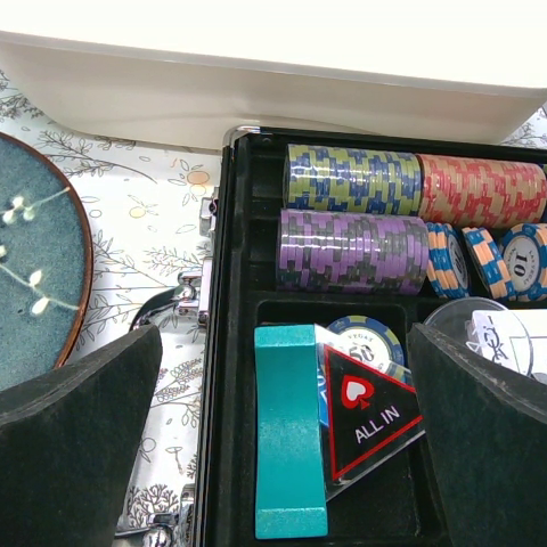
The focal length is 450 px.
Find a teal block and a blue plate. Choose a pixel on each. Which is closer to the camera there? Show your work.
Teal block: at (291, 481), depth: about 16.1 cm
Blue plate: at (9, 312), depth: about 19.6 cm
Compare the depths: 16.1 < 19.6
Closer to the camera: teal block
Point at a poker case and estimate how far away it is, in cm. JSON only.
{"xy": [397, 506], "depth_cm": 17.8}
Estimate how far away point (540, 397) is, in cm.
8.5
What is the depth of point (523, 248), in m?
0.221
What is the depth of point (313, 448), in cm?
17.2
